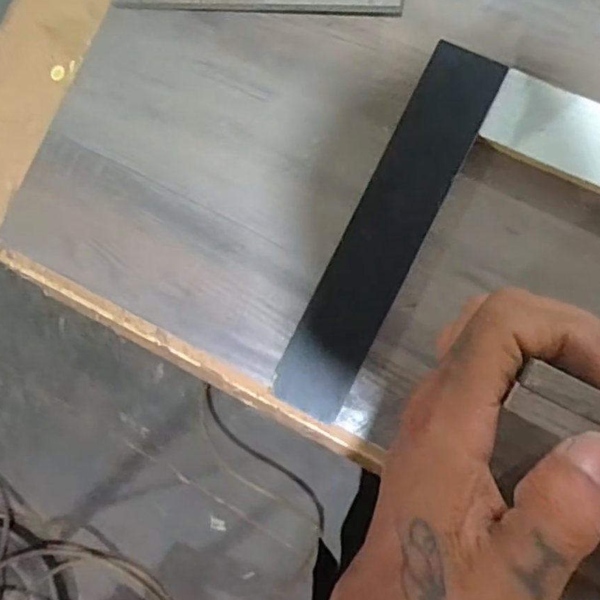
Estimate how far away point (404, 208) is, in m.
0.401
